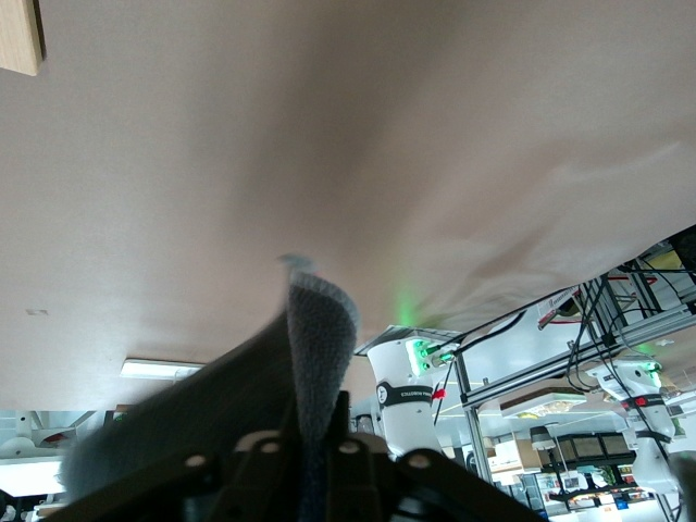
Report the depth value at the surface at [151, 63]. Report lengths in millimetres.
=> 354 mm
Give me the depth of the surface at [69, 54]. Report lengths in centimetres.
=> 34.0 cm
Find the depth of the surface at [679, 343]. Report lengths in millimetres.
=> 1355 mm
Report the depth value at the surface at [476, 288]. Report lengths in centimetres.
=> 79.9 cm
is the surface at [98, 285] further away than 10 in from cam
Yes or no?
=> yes
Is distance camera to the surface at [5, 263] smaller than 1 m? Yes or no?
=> yes
